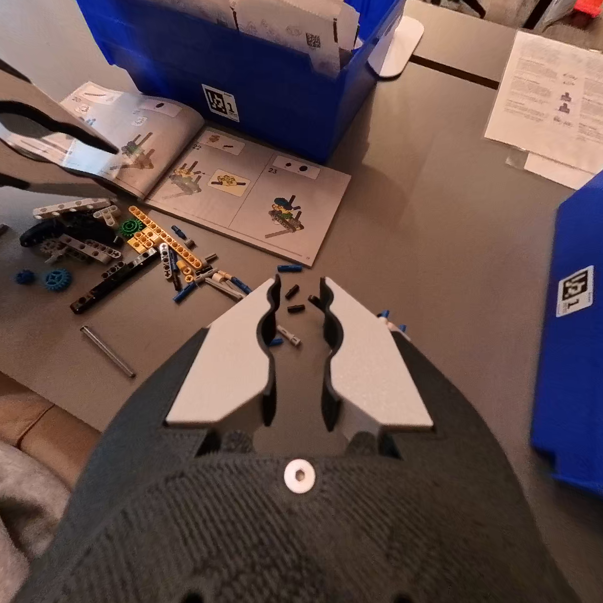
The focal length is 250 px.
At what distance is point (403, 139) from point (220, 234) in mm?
258

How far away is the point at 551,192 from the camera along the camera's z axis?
11.69 inches

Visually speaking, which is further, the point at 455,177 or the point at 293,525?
the point at 455,177

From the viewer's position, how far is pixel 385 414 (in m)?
0.07

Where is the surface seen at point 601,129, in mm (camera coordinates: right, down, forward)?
(401, -230, 338)

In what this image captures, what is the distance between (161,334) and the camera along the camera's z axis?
0.22 meters

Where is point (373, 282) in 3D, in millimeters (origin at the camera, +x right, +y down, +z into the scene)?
(71, -19, 248)

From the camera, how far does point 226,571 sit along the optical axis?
0.128 ft

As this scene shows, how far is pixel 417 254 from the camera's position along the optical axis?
10.29 inches

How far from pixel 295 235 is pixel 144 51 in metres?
0.25

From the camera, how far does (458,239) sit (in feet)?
0.89

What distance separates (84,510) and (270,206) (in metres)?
0.27

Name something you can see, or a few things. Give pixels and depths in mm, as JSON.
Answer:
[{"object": "booklet", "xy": [261, 195], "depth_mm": 276}, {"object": "grey pin", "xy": [289, 334], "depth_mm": 221}, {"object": "long grey axle", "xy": [107, 350], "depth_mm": 211}, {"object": "blue bin", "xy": [261, 65], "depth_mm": 225}]

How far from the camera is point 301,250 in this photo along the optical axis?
0.832 ft

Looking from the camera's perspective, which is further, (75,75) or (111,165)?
(75,75)

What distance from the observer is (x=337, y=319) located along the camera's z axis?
0.10m

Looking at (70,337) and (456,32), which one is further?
(456,32)

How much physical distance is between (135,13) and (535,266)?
456 mm
